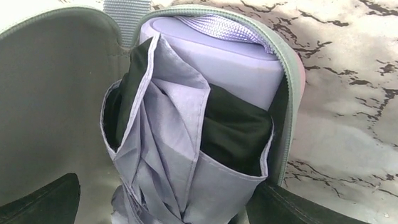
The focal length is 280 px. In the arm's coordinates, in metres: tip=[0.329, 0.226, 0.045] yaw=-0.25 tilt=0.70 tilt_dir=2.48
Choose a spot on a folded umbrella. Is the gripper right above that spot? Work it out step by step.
Folded umbrella: pixel (177, 133)
Going straight down, the gripper lands at: (160, 178)
Offset right in the image ~ 0.018 m
Offset up in the image ~ 0.041 m
Image right, in the arm's axes = (cos(yaw), sin(yaw)) = (cos(-0.25), sin(-0.25)) = (0.969, -0.247)
Image up, in the arm's axes = (-sin(yaw), cos(yaw)) = (0.247, 0.969)
Move = offset right * image right + offset up * image up = 0.018 * (0.969, -0.247) + 0.041 * (0.247, 0.969) = (0.028, 0.035) m
New position = tip + move = (0.329, 0.226) + (0.028, 0.035) = (0.357, 0.261) m
Distance to move = sqrt(0.028**2 + 0.035**2) = 0.045 m
Lined up (within 0.02 m)? 0.045 >= 0.02, so no
